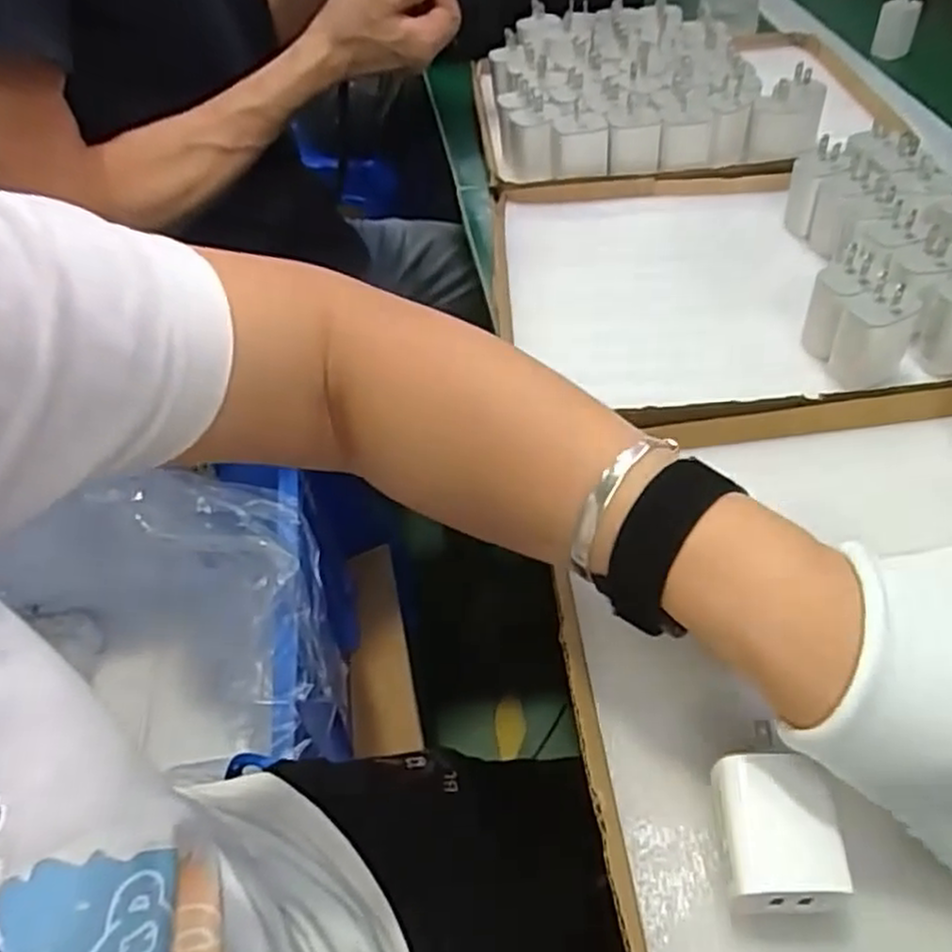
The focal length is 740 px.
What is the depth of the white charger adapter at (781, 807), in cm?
26.2
